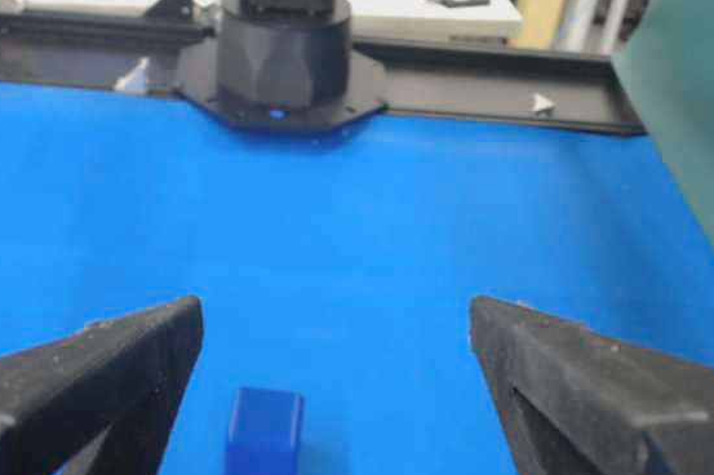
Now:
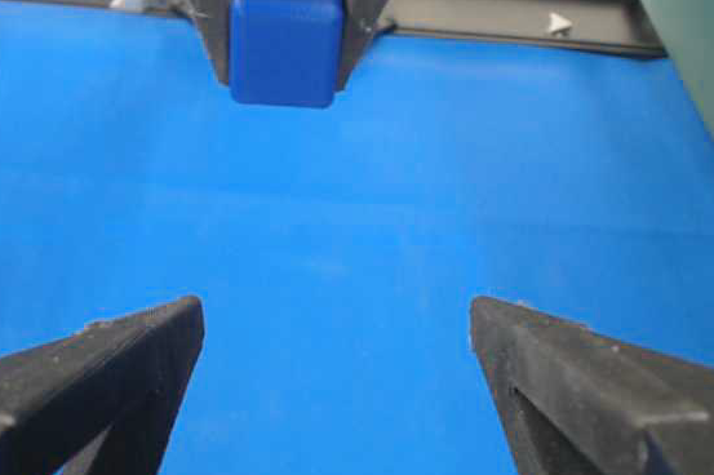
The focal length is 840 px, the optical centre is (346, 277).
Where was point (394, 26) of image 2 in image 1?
[384, 107]
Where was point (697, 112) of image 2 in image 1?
[677, 187]
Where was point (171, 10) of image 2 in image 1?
[172, 93]
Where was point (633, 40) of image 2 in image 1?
[613, 119]
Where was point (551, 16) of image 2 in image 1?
[535, 97]
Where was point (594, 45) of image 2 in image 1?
[576, 124]
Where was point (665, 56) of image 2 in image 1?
[644, 134]
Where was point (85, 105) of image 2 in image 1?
[89, 182]
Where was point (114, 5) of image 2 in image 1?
[118, 88]
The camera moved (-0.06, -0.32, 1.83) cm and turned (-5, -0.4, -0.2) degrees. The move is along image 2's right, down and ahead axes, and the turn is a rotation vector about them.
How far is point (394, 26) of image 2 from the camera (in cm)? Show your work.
Match in image 1: (384, 107)
Lens distortion: small
With the camera's turn undone = (384, 107) rotated by (5, 0.4, 0.2) degrees = (392, 29)
Parallax in y = 29 - 26 = 3 px, too small to triangulate
Depth by eye: about 73.3 cm
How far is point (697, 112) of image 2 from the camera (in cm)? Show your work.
Match in image 1: (677, 187)
Lens distortion: small
With the camera's turn undone = (677, 187) rotated by (5, 0.4, 0.2) degrees = (689, 113)
Parallax in x = 689 - 697 = -8 px, too small to triangulate
Depth by eye: about 70.7 cm
